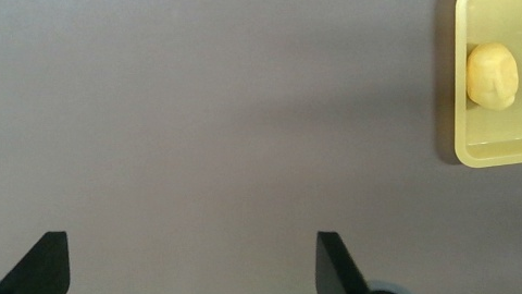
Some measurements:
1. If a marble started at the tray at (510, 151) and rolled straight toward the left edge of the photo, would it cross the photo's centre line?
Yes.
2. Which half of the photo, right or left, would you crop off to get rid of the potato?
Right.
3. Would the potato be left of centre in a horizontally flipped copy of this image?
Yes.
